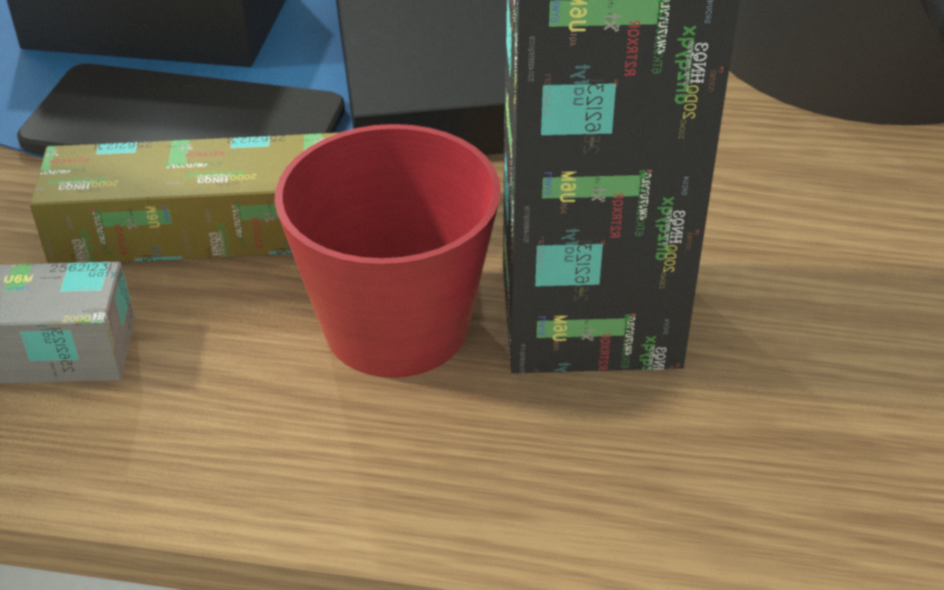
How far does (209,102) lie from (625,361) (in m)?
0.281

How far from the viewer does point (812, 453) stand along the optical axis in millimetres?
510

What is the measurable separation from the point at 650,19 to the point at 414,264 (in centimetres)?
12.8

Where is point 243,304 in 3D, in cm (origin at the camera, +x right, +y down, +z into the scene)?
(-10.3, 0.4, 57.6)

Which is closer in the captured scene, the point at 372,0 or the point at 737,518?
the point at 737,518

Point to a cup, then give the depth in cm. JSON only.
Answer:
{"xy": [390, 217], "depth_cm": 56.7}

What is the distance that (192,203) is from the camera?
0.575 meters

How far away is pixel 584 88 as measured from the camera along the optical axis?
1.463ft

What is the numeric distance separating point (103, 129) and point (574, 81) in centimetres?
31.4

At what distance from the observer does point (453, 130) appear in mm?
642

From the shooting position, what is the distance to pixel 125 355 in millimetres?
548

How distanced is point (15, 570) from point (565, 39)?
1.194m

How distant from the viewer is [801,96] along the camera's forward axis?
0.683 m

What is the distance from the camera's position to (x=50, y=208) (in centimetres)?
57.1

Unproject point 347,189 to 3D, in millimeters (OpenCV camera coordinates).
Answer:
(-54, -46, 554)

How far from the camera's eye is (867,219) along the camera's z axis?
618 millimetres

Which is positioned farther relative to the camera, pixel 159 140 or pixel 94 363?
pixel 159 140

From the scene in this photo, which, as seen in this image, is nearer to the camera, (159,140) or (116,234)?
(116,234)
